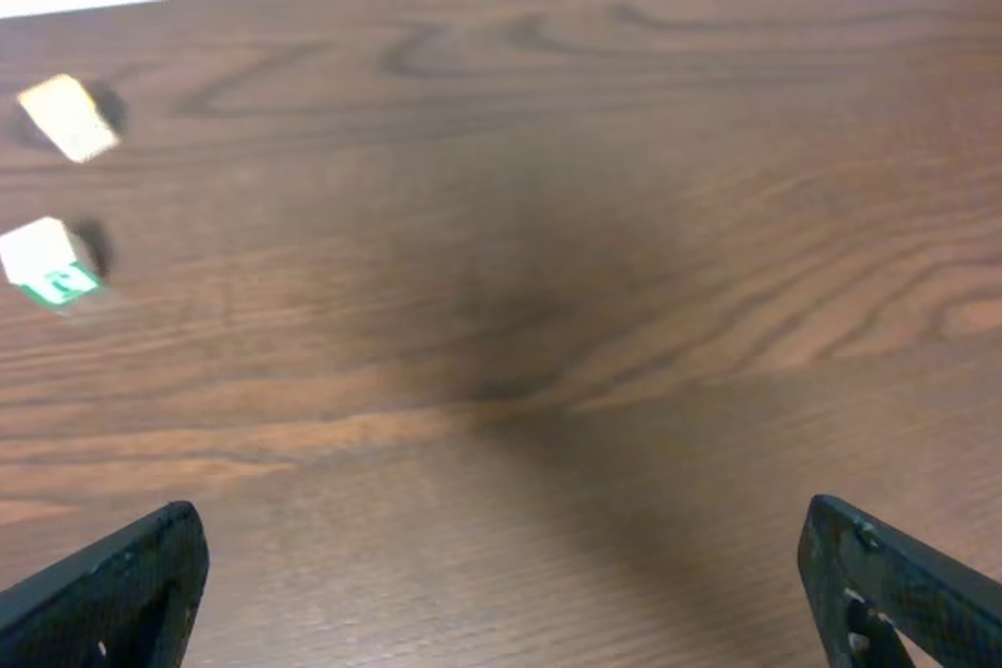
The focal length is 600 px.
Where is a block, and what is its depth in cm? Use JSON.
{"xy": [60, 104], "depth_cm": 34.4}
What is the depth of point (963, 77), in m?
0.42
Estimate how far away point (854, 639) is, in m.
0.08
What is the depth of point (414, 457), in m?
0.30
